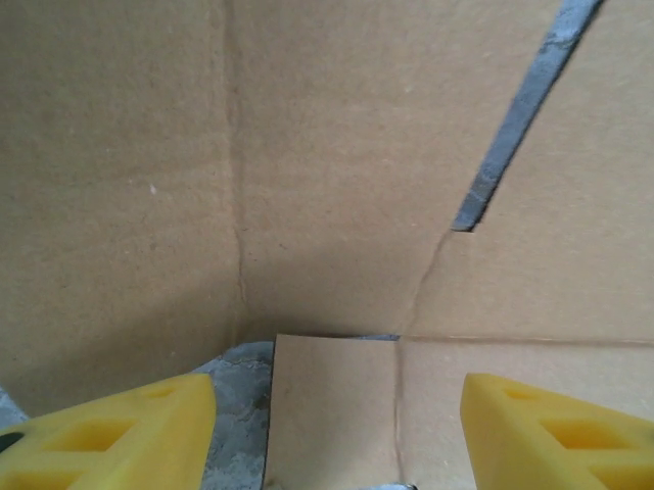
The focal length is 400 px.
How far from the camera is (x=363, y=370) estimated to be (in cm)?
12.9

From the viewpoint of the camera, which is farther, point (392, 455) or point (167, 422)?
point (392, 455)

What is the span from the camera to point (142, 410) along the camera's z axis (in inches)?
2.82

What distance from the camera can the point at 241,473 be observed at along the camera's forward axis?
116 millimetres

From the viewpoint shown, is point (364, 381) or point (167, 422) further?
point (364, 381)

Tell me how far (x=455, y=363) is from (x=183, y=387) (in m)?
0.091

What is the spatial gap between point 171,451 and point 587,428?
74 millimetres

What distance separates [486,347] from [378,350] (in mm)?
39

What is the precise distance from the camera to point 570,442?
7.1cm

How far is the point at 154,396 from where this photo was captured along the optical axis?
7.8 centimetres

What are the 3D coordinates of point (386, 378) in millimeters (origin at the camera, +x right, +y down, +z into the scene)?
(18, 43, 131)

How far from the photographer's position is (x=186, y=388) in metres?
0.081

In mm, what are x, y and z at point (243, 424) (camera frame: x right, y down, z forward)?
(-26, 54, 120)

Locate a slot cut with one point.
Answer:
[516, 112]

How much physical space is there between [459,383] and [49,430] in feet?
0.374

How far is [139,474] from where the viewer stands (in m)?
0.061

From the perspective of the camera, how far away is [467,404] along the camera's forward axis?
0.090 meters

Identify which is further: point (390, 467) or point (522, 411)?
point (390, 467)
